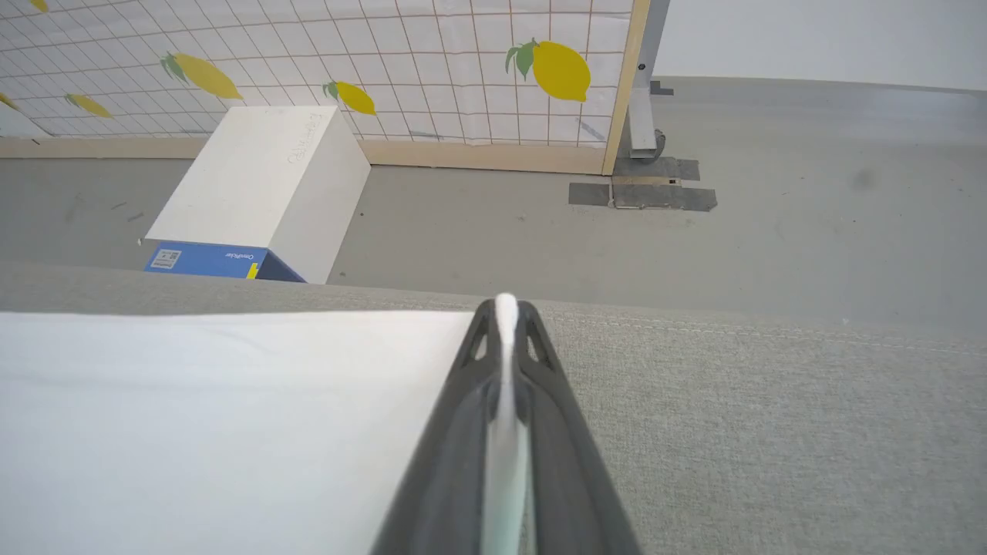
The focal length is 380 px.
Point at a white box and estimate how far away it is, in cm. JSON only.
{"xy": [263, 192], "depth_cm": 56.8}
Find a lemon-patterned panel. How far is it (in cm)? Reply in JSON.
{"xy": [385, 62], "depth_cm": 55.4}
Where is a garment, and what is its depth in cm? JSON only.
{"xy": [217, 416], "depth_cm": 18.1}
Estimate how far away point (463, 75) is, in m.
0.557
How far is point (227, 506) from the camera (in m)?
0.158
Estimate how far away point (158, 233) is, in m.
0.563
